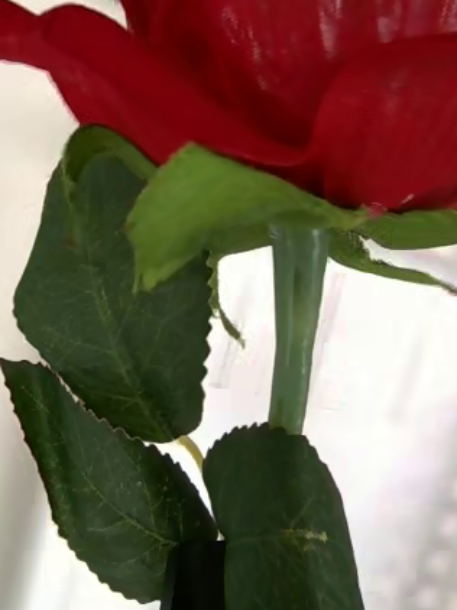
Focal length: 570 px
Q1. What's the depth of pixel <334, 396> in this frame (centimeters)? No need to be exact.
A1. 32 cm, roughly.

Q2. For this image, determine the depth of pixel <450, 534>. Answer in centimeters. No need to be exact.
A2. Around 35 cm.

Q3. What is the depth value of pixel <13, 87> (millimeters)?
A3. Around 254 mm.

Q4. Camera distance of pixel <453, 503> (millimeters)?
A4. Around 352 mm.

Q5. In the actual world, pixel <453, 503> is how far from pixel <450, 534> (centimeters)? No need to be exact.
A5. The distance is about 2 cm.

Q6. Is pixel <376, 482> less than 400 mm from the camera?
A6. Yes

